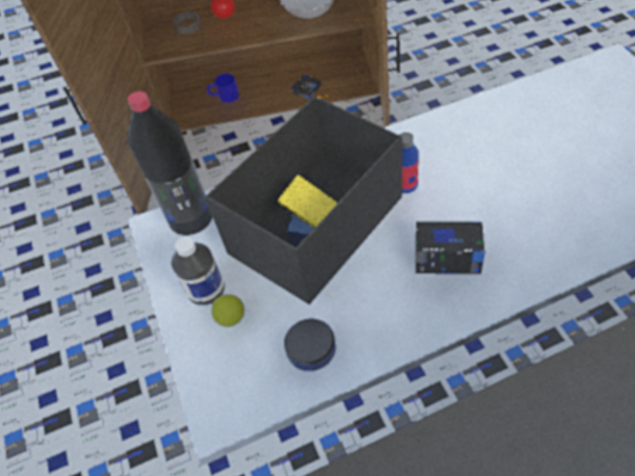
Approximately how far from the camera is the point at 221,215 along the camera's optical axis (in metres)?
1.088

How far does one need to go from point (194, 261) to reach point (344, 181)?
371 millimetres

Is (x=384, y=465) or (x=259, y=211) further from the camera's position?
(x=259, y=211)

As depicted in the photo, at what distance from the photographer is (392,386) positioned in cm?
167.9

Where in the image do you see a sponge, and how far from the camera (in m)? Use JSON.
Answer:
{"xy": [306, 202], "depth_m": 1.155}

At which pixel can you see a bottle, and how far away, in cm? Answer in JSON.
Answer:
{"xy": [197, 271], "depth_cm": 107.2}

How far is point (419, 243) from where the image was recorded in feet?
3.580

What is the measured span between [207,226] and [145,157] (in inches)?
8.79

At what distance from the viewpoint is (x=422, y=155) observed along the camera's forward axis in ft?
4.295

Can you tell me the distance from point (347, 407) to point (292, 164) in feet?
2.412

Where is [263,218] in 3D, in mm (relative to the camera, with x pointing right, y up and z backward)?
(-104, 38, -1248)

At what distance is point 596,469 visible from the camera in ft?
3.284

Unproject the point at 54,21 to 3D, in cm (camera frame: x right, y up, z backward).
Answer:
(-63.6, 52.7, -159.2)

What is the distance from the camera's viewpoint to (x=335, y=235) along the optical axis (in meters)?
1.076

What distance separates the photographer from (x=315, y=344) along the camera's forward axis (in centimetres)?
104.0

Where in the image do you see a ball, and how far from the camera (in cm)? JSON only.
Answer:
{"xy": [228, 311], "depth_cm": 107.8}

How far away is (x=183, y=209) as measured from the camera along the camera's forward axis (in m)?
1.188

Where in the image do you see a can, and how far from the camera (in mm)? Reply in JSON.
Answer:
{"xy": [309, 344], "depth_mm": 1041}

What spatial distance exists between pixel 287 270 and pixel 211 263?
0.130 metres
